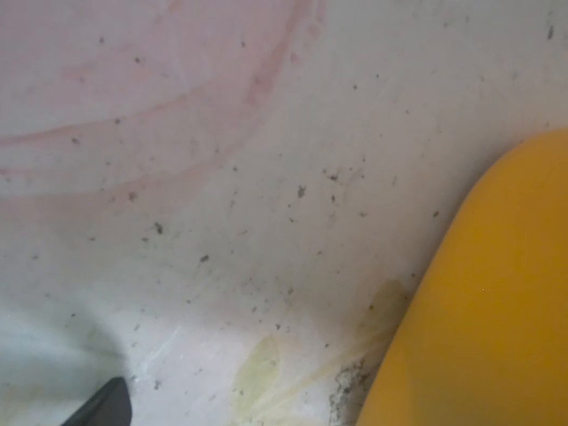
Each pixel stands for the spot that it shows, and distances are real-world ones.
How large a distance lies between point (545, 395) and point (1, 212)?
0.12 metres

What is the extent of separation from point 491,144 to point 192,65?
0.09m

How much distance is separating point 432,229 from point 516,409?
5.7 centimetres

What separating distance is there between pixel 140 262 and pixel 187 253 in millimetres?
12

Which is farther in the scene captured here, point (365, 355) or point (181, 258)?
point (365, 355)

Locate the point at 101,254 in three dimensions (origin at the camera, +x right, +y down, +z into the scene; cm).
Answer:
(-4.5, 1.0, 9.3)

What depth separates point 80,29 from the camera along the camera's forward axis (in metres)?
0.08

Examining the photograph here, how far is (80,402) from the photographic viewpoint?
0.335 feet

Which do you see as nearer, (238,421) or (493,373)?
(493,373)

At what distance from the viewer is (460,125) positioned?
4.20 inches

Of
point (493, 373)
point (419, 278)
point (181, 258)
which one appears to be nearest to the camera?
point (493, 373)

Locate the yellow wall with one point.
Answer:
[511,297]

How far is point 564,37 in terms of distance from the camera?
0.351 ft

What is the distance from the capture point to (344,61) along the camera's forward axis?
0.307ft

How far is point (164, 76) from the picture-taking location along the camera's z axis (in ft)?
0.28

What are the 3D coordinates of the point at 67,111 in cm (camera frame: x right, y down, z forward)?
(-4.9, -2.2, 8.3)

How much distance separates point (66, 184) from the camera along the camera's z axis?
0.09 meters

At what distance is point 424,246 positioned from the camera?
0.378ft
